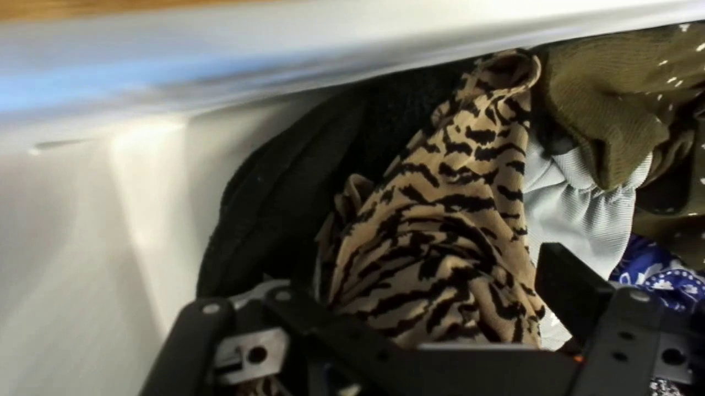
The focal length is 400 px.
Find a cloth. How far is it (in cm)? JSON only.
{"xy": [620, 78], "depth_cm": 18.3}
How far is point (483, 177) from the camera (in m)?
0.18
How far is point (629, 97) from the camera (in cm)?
20.5
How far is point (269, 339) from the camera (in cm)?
11.1
